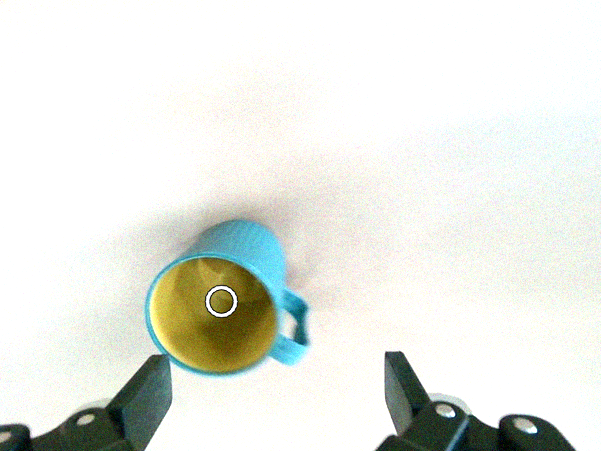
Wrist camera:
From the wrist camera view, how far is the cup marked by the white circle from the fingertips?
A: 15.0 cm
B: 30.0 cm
A
